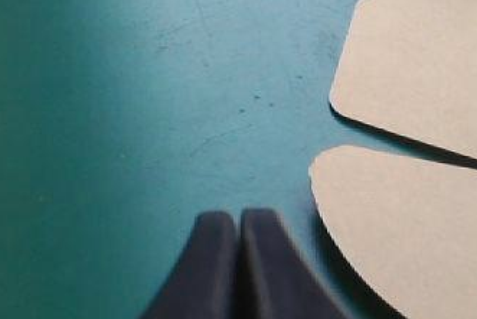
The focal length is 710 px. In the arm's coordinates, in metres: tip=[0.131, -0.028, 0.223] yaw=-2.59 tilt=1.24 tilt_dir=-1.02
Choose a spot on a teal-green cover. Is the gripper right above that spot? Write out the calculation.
Teal-green cover: at (38, 55)
Spot straight below the gripper: below the image
Offset right in the image ≈ -0.125 m
Offset up in the image ≈ 0.291 m
Image right, in the arm's axes = (cos(yaw), sin(yaw)) = (cos(-2.59), sin(-2.59)) = (-0.852, -0.524)
Image up, in the arm's axes = (-sin(yaw), cos(yaw)) = (0.524, -0.852)
Move = offset right × image right + offset up × image up = -0.125 × (-0.852, -0.524) + 0.291 × (0.524, -0.852) = (0.259, -0.182) m
Goal = tip + move = (0.131, -0.028) + (0.259, -0.182) = (0.390, -0.210) m
Distance to move = √(0.259² + (-0.182)²) = 0.317 m
Lined up (within 0.02 m)? 0.317 ≥ 0.02, so no
